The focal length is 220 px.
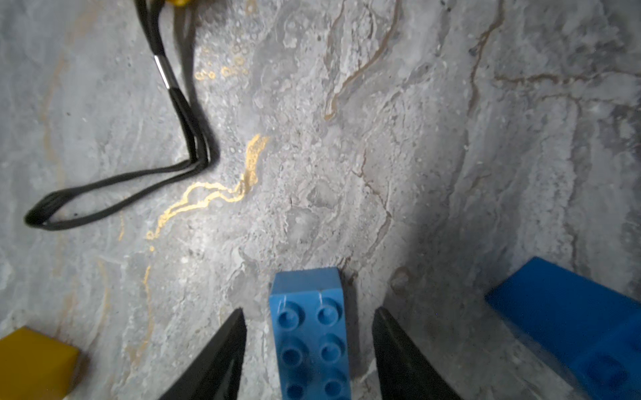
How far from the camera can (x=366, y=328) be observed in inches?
4.65

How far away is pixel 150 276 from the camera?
0.11 meters

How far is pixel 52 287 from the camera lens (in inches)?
4.50

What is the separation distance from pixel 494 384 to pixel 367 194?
0.404 ft

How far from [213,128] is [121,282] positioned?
8.7cm

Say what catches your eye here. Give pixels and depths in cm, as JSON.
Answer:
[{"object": "blue oblong brick", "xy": [309, 346], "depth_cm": 9.8}]

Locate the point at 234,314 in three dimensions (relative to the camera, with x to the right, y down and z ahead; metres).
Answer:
(-0.030, 0.044, 0.090)

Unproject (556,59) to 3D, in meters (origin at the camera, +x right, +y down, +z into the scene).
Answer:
(0.108, -0.056, 0.098)

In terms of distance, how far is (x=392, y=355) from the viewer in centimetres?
7.7

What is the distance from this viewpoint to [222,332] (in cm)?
8.0

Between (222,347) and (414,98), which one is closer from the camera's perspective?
(222,347)

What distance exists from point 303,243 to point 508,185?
4.00 inches

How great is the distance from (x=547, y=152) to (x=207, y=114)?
0.16 metres

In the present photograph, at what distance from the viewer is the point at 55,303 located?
11.6 centimetres

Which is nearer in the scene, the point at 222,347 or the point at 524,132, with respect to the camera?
the point at 222,347

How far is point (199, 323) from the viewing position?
11.8cm

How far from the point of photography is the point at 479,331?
118 millimetres

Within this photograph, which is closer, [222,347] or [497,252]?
[222,347]
